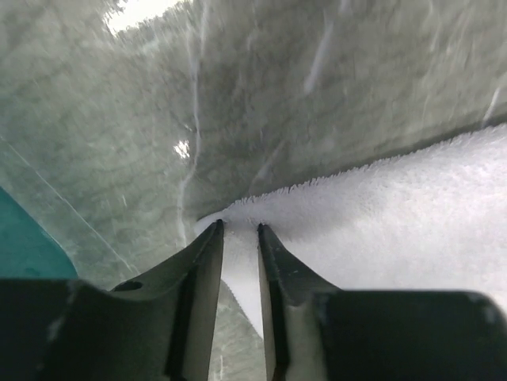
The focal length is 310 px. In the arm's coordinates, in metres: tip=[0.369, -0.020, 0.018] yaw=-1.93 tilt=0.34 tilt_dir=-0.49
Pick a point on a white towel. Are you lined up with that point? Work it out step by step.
White towel: pixel (416, 220)
Where the gripper would land: (240, 220)
Error right in the picture ≈ 0.084 m
Error up in the picture ≈ 0.007 m
Picture right, in the arm's axes = (cos(yaw), sin(yaw)) = (cos(-1.93), sin(-1.93)) = (-0.352, -0.936)
Picture up, in the arm's axes = (-sin(yaw), cos(yaw)) = (0.936, -0.352)
Move = error right × picture right + error up × picture up = 0.084 × (-0.352, -0.936) + 0.007 × (0.936, -0.352) = (-0.023, -0.081) m
Goal = tip + move = (0.369, -0.020) + (-0.023, -0.081) = (0.346, -0.101) m
Distance to move = √((-0.023)² + (-0.081)²) = 0.084 m
Lined up (within 0.02 m)? 0.084 ≥ 0.02, so no
